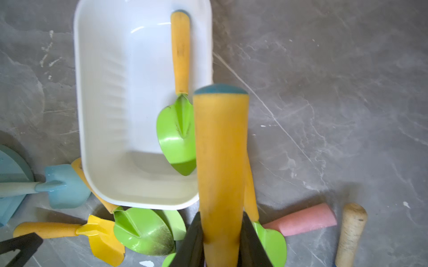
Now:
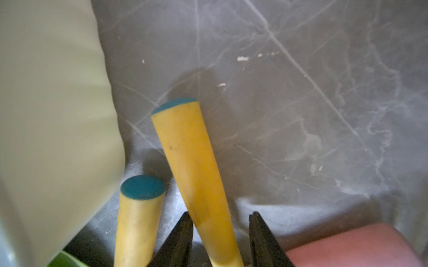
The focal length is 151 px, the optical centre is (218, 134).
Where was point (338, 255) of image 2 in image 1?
[303, 216]
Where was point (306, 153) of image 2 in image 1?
[289, 167]
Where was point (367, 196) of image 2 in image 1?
[318, 191]
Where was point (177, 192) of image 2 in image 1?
hidden
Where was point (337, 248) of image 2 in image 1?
[303, 213]
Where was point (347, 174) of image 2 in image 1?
[308, 179]
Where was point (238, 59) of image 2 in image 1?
[261, 126]
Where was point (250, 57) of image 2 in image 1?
[266, 125]
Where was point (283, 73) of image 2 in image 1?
[279, 133]
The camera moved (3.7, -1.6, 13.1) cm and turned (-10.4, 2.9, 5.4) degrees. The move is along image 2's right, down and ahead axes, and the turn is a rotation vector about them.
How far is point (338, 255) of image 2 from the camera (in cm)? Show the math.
Same point in image 1: (303, 216)
Lens distortion: small, but non-square pixels can throw off triangulation
Estimated depth ~ 9.4 cm
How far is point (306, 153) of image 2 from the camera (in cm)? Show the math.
Same point in image 1: (289, 167)
Lens distortion: small
With the camera's turn undone = (289, 167) rotated by (10.4, -2.9, -5.4) degrees = (280, 133)
Disparity in x = 280 - 306 = -26 px
Pixels from centre = 280 - 218 = 62 px
Depth = (focal length * move right - pixels from centre * move ahead) / disparity = (151 * 3.7 - 62 * 13.1) / (-26) = (558.7 - 812.2) / (-26) = -253.5 / (-26) = 9.8 cm
